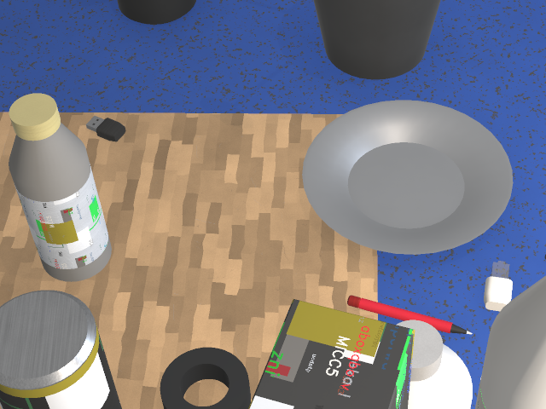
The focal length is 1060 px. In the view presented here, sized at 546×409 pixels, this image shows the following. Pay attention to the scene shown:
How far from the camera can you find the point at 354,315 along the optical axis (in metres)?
0.480

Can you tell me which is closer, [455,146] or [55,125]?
[55,125]

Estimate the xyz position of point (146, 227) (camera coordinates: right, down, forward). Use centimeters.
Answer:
(-9.5, 1.8, 79.8)

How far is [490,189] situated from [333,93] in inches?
6.63

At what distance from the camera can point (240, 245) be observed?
78.2 cm

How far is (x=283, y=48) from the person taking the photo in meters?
0.926

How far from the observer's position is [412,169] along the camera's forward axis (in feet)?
2.686

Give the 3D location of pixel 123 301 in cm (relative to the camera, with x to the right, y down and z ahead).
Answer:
(-10.6, 6.9, 75.4)

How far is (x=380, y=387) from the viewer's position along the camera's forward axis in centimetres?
45.5

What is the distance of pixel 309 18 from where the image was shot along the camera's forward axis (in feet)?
3.123

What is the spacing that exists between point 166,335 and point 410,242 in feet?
0.607

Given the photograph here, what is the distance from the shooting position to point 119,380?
71.2 cm

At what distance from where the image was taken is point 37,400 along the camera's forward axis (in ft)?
1.909

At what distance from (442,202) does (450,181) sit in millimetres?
22

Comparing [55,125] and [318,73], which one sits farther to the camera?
[318,73]

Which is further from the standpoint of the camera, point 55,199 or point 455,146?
point 455,146

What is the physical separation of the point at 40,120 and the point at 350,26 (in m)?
0.288
